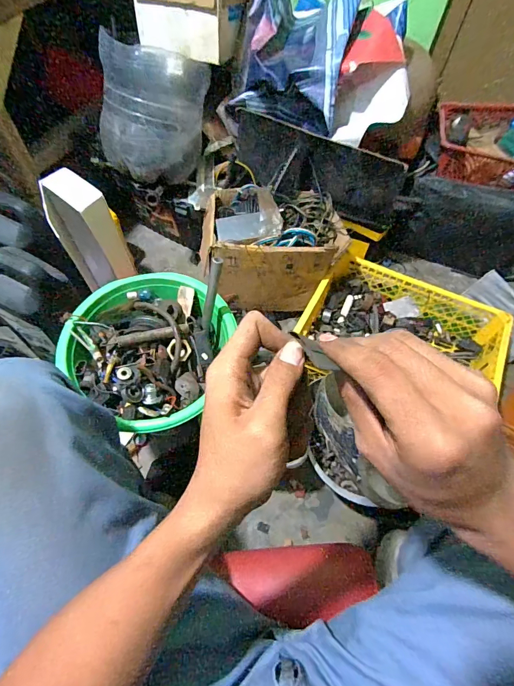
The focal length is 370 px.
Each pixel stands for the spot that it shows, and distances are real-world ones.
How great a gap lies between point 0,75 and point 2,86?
0.060 ft

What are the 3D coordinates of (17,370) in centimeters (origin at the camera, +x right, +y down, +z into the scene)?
(-22.5, 2.6, 34.5)

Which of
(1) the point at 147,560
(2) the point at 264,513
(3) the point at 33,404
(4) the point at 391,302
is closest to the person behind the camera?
(1) the point at 147,560

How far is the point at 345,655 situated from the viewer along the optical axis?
372 millimetres

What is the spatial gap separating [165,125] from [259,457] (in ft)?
2.835

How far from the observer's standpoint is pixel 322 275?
2.851 feet

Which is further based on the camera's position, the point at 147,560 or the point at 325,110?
the point at 325,110

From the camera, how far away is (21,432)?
0.322m

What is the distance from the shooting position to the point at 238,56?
2.760 feet

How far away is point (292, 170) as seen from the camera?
875mm

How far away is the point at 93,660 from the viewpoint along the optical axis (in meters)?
0.234

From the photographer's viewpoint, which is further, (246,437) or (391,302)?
(391,302)

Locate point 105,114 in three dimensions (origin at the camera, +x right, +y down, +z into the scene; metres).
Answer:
(-0.347, -0.521, 0.840)

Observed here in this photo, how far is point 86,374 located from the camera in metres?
0.565

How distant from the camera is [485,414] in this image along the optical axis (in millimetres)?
174

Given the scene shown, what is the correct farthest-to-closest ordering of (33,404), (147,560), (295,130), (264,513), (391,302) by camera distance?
1. (391,302)
2. (295,130)
3. (264,513)
4. (33,404)
5. (147,560)

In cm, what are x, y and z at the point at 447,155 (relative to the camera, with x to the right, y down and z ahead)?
(46.5, -45.8, 89.7)

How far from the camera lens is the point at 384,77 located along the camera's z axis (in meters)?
0.764

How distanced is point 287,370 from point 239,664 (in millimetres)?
342

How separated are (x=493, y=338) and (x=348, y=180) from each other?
0.500 meters

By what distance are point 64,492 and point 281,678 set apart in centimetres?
26.9

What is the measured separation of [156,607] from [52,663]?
3.12 inches

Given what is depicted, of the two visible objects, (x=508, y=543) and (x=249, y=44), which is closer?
(x=508, y=543)
